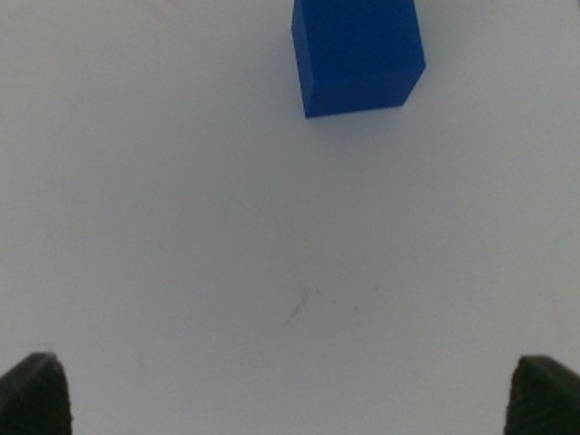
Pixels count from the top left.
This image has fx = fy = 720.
Between pixel <121, 118> and pixel <529, 373>, the one that comes first in depth is pixel <529, 373>.
Measured from the camera, pixel <119, 180> is 350 mm away.
The distance from the camera to pixel <553, 180> is 358 mm.
The depth of pixel <526, 267> is 349 mm.
The Euclidean distance from pixel <553, 180> to pixel <529, 373> measures 267 mm.
